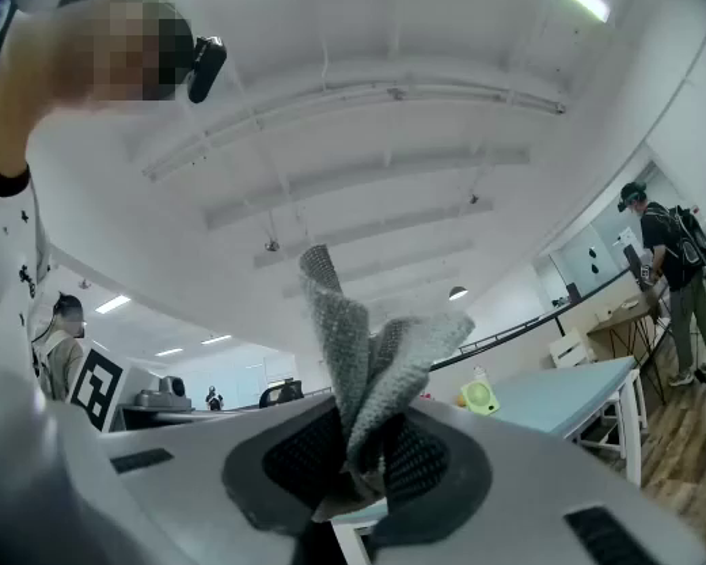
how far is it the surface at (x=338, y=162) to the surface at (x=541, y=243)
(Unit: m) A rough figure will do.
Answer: ~4.04m
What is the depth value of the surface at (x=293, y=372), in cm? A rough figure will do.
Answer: It's roughly 511cm from the lens.
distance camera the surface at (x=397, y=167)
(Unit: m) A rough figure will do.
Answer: 2.76m, roughly.
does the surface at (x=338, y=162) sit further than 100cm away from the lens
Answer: yep
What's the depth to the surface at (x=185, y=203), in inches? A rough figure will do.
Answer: Maybe 88in.
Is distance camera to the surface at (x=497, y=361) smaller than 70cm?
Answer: nope
